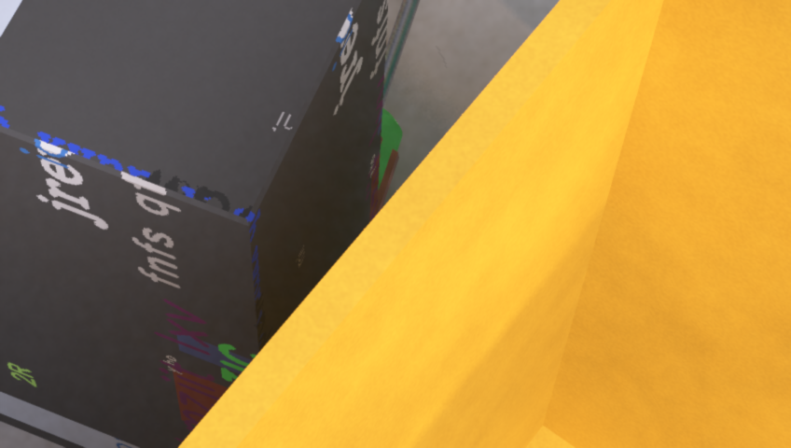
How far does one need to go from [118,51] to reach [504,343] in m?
0.09

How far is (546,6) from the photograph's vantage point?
1.774 ft

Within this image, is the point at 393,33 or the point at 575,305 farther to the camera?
the point at 393,33

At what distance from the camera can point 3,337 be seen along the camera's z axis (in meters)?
0.42

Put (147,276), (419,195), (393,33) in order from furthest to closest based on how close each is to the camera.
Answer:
(393,33) > (147,276) > (419,195)

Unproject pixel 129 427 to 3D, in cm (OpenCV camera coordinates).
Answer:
(-6.2, 4.7, 44.0)

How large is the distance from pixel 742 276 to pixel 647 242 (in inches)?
0.86

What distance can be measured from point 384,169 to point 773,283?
0.536 feet

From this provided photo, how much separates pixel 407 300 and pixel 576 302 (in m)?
0.14

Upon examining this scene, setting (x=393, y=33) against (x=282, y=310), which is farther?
(x=393, y=33)

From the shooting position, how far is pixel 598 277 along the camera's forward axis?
0.40 metres

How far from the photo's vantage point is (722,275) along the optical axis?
364mm

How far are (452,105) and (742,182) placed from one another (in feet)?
0.65

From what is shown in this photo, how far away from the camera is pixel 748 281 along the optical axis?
360mm

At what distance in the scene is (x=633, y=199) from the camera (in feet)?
1.19

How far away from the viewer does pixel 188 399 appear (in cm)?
40.7

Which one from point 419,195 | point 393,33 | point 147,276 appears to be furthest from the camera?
point 393,33

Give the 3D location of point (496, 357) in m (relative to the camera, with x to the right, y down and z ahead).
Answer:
(0.020, 0.026, 0.368)

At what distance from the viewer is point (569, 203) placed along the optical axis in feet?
1.12

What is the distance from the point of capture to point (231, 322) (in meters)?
0.36

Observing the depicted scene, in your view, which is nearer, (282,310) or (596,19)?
(596,19)

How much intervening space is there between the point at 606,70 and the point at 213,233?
75mm

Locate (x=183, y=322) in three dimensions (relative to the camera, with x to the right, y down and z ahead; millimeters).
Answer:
(-41, 19, 370)
